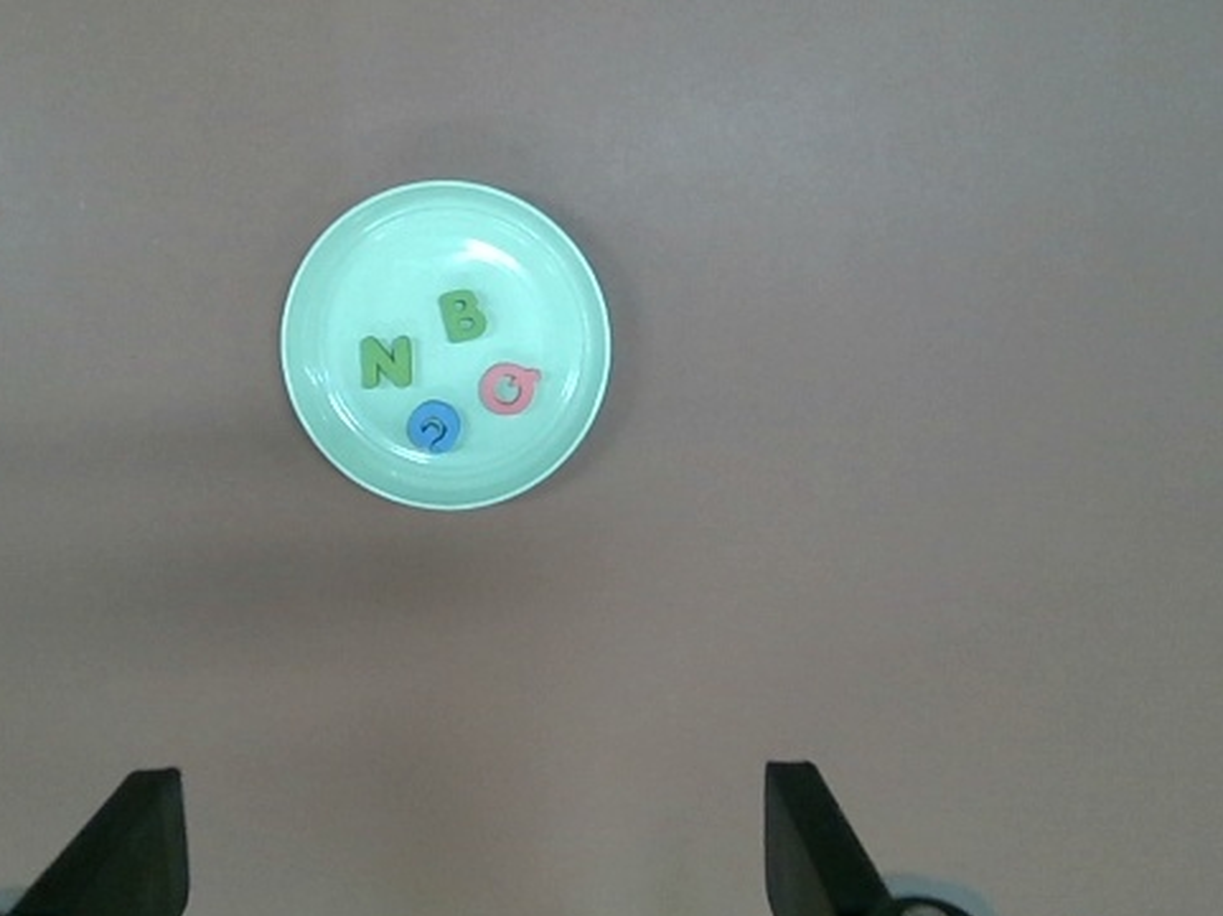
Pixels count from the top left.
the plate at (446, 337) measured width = 7.8 inches
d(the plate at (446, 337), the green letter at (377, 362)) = 1.8 inches
